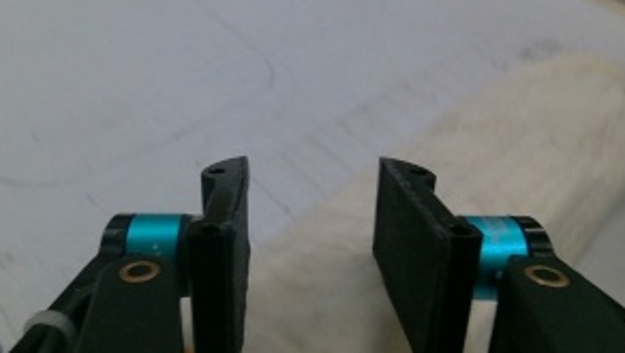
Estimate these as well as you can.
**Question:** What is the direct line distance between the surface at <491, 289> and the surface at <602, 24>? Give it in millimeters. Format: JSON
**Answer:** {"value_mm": 407}

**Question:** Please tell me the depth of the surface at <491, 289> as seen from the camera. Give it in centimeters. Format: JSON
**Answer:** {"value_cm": 8.1}

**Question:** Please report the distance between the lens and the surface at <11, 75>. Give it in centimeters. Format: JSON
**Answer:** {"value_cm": 19.4}

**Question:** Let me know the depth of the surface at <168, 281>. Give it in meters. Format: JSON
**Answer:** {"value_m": 0.064}

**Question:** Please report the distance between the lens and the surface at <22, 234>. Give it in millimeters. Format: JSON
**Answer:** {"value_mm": 148}

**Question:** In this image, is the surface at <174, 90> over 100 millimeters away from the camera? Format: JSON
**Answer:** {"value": true}

